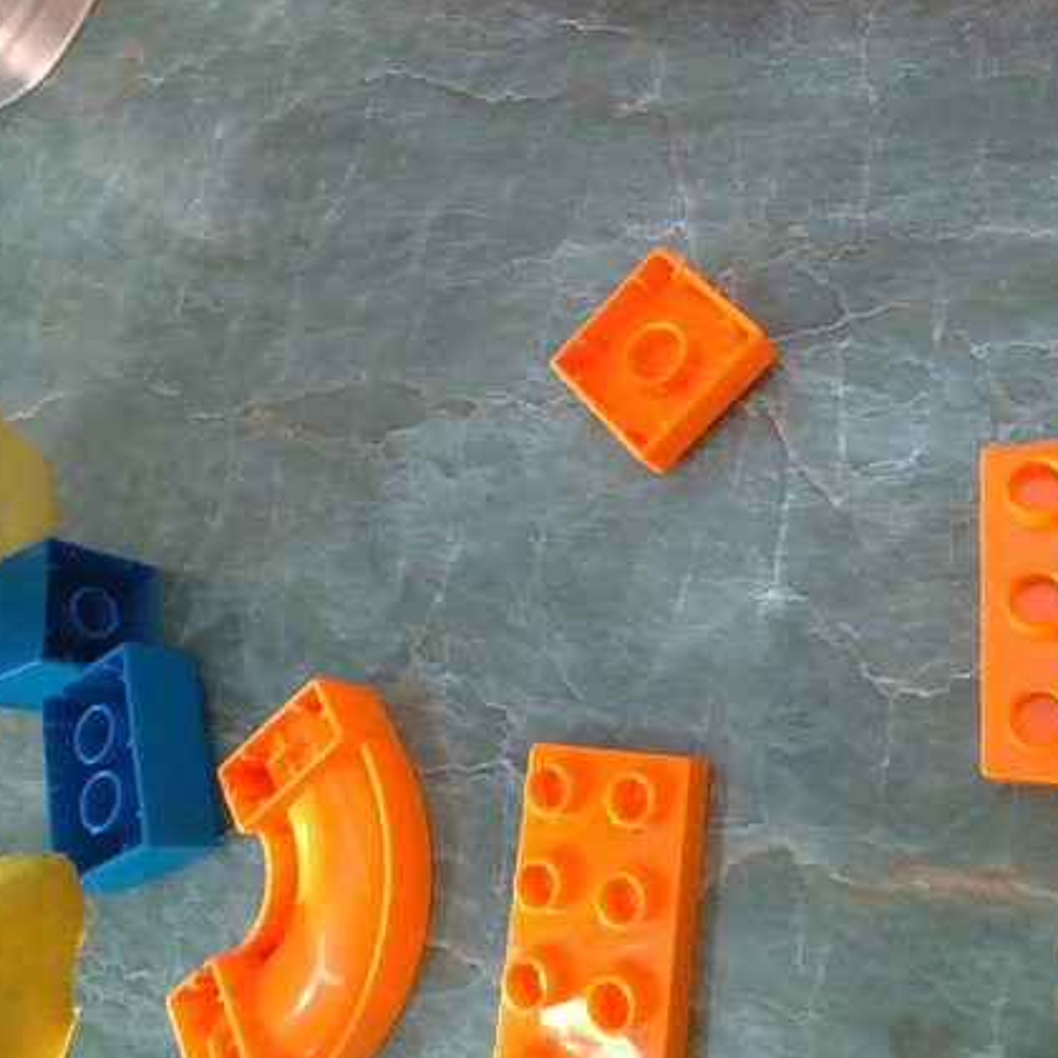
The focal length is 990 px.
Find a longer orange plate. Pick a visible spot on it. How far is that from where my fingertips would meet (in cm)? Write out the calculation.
Where the fingertips would meet: pixel (580, 903), depth ≈ 9.3 cm
Longer orange plate: pixel (593, 1034), depth ≈ 15.9 cm
Forward = object depth - fingertip depth = 15.9 - 9.3 = 6.6 cm
Right of the fingertips ≈ 0.2 cm
Down from the fingertips ≈ 4.6 cm
Total distance = √(forward² + right² + down²) = √(6.6² + 0.2² + 4.6²) = 8.0 cm
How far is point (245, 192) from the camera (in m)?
0.288
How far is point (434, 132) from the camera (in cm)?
25.4
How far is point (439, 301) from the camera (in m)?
0.236
